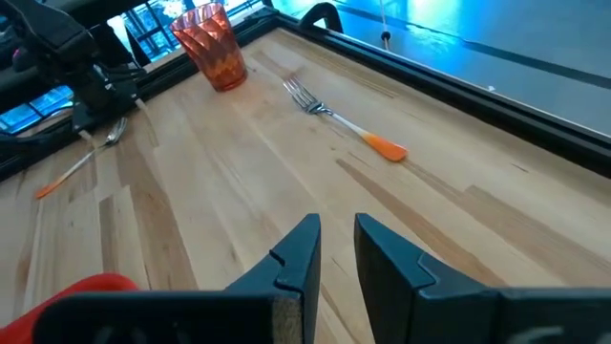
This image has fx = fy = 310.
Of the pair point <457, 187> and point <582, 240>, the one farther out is point <457, 187>.
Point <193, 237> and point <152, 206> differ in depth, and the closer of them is point <193, 237>.
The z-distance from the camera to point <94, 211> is 40.5 centimeters.
